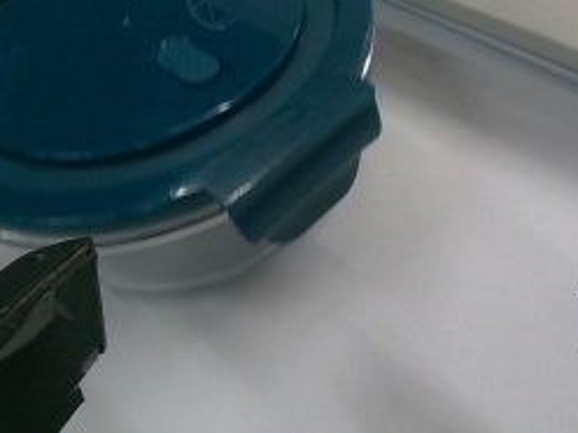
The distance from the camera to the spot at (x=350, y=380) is 15.3 cm.
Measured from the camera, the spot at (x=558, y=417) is 13.8 cm away.
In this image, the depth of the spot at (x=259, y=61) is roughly 14.1 cm.
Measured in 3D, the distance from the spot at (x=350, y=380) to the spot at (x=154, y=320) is 7.0 cm.
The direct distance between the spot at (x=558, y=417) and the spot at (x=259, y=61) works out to 13.0 cm.
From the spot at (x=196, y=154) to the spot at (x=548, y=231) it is 12.3 cm.
